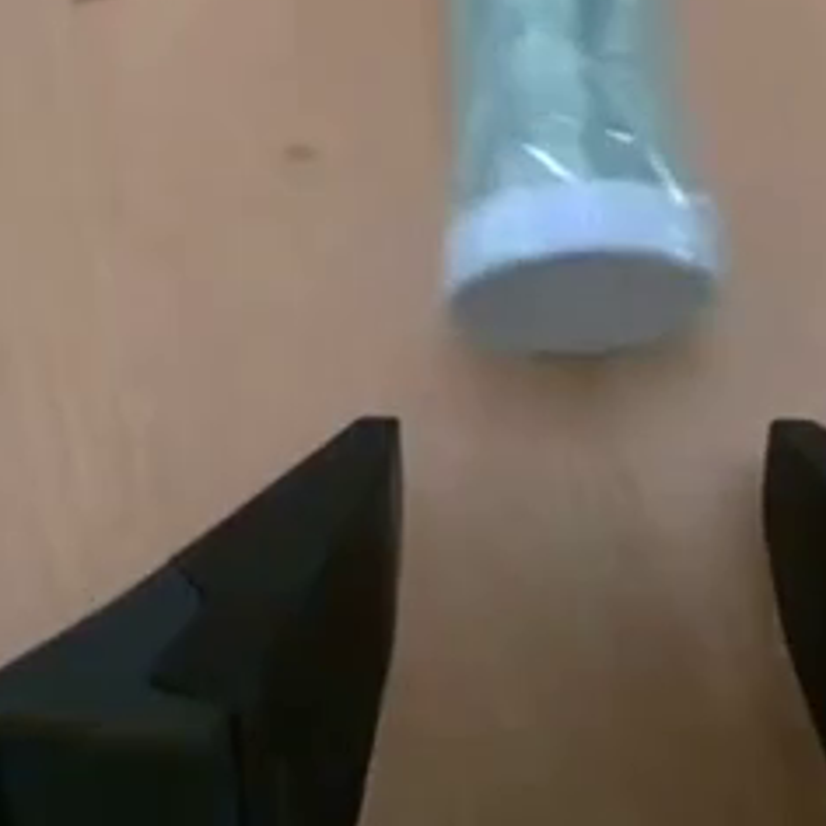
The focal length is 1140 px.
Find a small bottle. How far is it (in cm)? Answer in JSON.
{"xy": [582, 229], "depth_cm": 9.9}
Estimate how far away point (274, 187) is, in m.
0.133
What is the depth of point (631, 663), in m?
0.112
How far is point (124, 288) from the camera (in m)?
0.129
